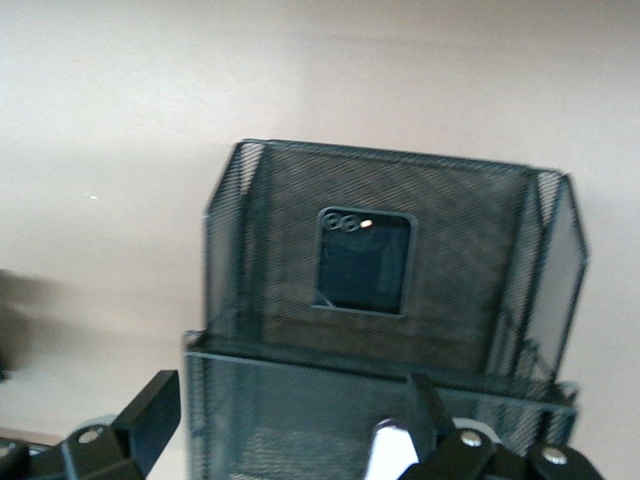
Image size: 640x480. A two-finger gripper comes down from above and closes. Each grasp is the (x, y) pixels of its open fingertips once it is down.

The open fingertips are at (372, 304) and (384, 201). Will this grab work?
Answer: No

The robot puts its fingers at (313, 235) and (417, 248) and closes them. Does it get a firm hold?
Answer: Yes

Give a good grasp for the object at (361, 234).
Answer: [[310, 247], [417, 259]]

